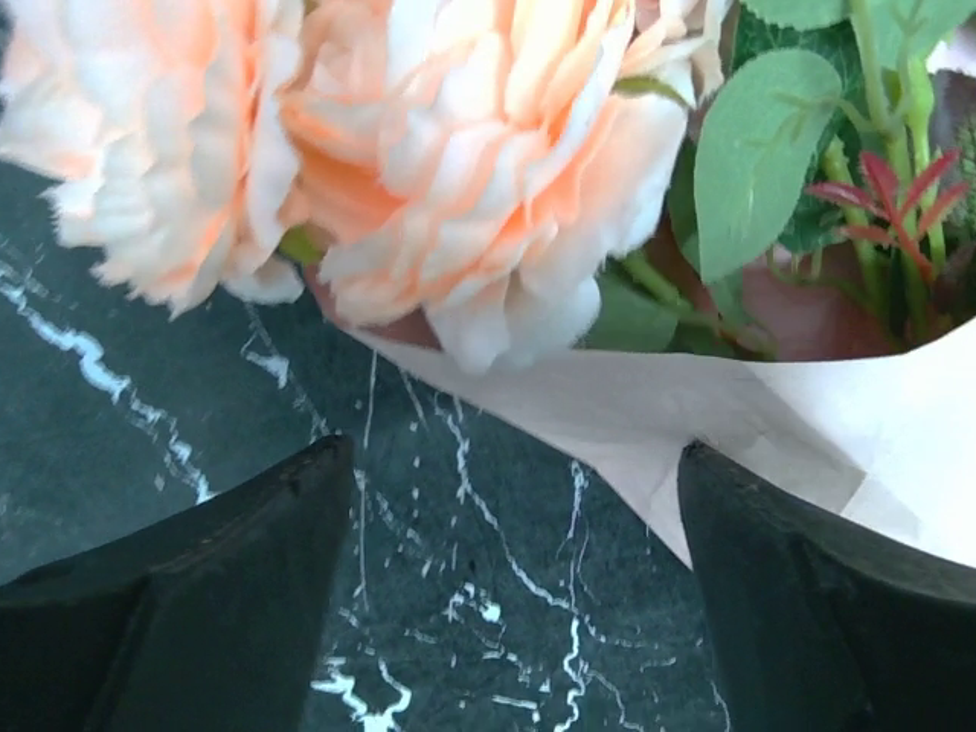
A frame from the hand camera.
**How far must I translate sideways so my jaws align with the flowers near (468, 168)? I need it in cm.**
left: 0.5 centimeters

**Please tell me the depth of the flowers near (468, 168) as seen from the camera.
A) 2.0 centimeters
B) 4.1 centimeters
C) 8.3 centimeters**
C)

